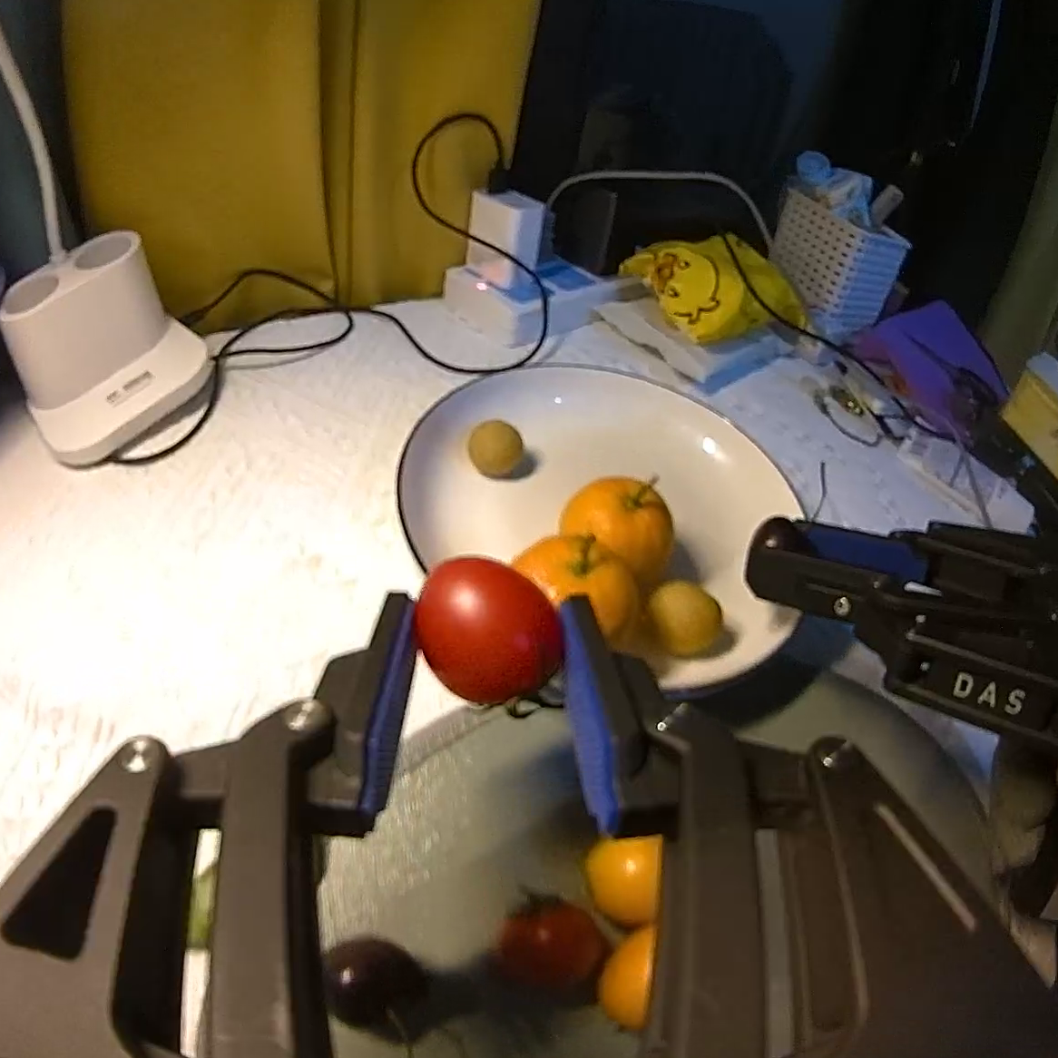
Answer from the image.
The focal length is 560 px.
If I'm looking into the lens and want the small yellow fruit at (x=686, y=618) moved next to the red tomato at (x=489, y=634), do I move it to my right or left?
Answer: Right.
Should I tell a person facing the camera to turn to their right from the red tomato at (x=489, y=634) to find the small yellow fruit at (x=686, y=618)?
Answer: No.
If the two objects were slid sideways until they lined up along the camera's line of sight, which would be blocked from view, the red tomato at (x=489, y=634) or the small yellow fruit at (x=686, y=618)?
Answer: The small yellow fruit.
